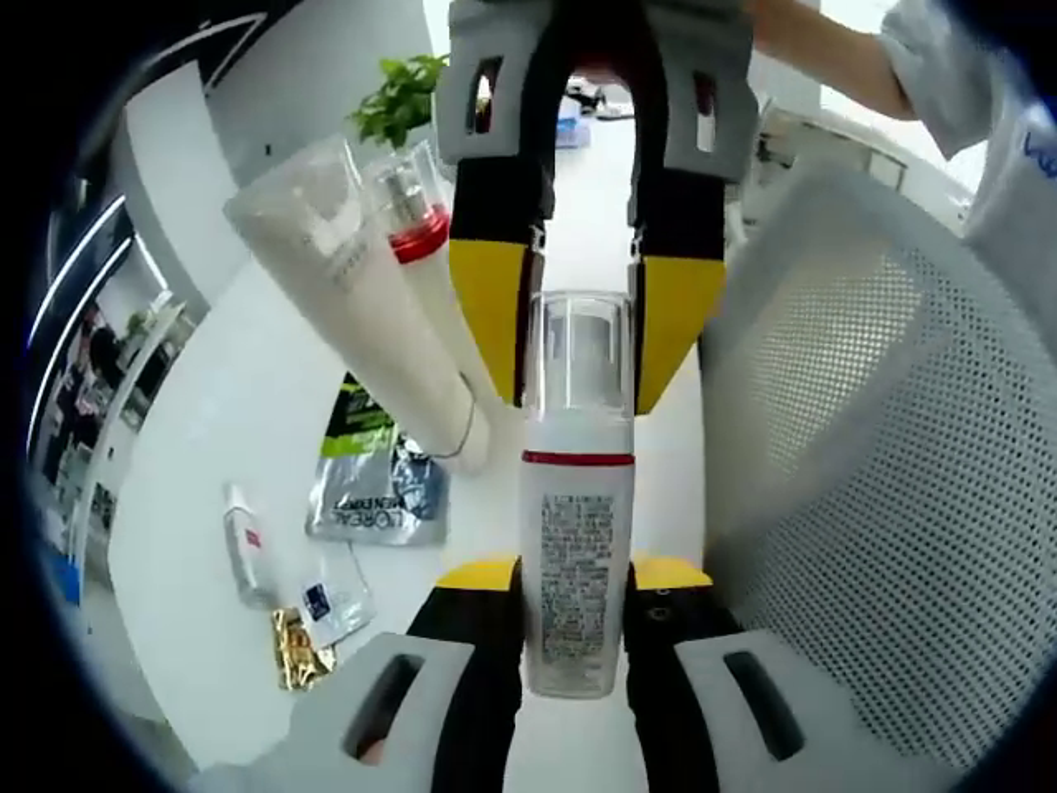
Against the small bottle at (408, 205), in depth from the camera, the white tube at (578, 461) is closer.
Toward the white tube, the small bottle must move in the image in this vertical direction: down.
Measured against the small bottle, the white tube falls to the right in the image.
